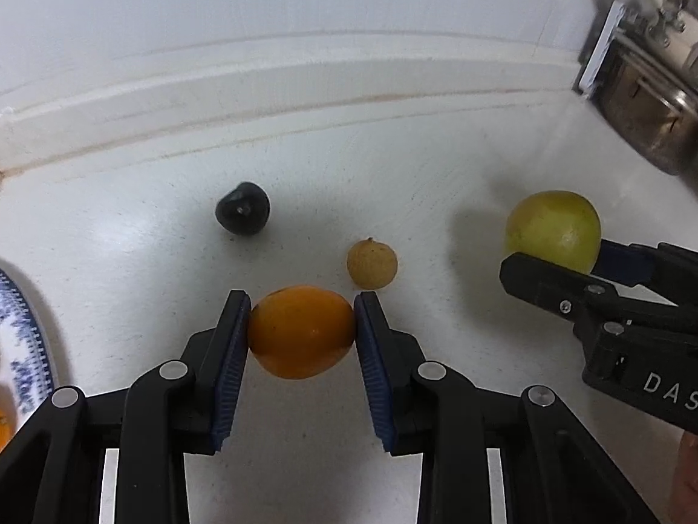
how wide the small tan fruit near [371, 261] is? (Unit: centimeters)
2.5 centimeters wide.

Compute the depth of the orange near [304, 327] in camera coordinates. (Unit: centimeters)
Close to 10.3 centimeters.

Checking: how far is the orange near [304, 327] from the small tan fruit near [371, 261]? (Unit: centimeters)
8.4 centimeters

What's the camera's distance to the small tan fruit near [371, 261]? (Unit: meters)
Looks like 0.180 meters.

